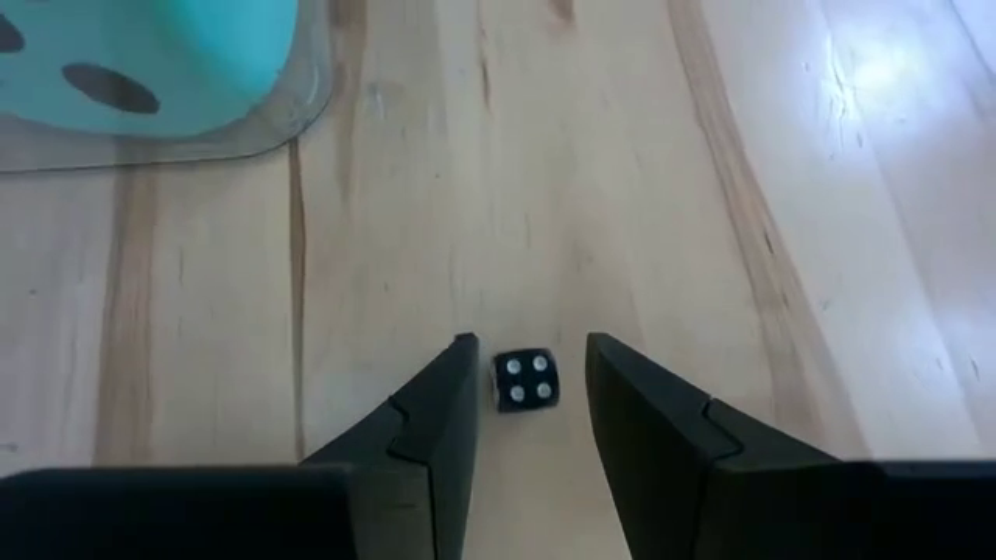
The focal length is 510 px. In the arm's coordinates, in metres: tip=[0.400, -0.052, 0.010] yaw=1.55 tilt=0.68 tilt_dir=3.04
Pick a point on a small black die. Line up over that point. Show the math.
Small black die: pixel (526, 381)
Where the gripper would land: (538, 369)
Offset right in the image: about -0.003 m
Offset up in the image: about -0.002 m
Image right, in the arm's axes = (cos(yaw), sin(yaw)) = (cos(1.55), sin(1.55)) = (0.021, 1.000)
Image up, in the arm's axes = (-sin(yaw), cos(yaw)) = (-1.000, 0.021)
Move = offset right * image right + offset up * image up = -0.003 * (0.021, 1.000) + (-0.002) * (-1.000, 0.021) = (0.002, -0.003) m
New position = tip + move = (0.400, -0.052) + (0.002, -0.003) = (0.402, -0.055) m
Distance to move = sqrt(0.002^2 + (-0.003)^2) = 0.004 m
Already lined up (within 0.02 m)? 0.004 < 0.02, so yes
